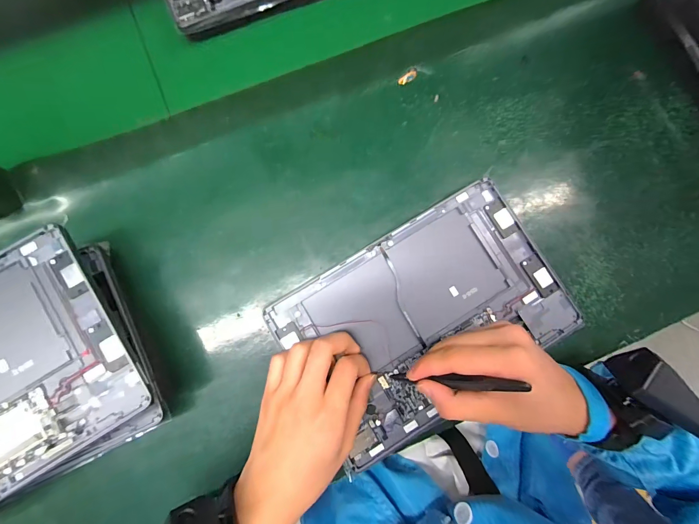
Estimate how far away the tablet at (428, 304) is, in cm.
29.7
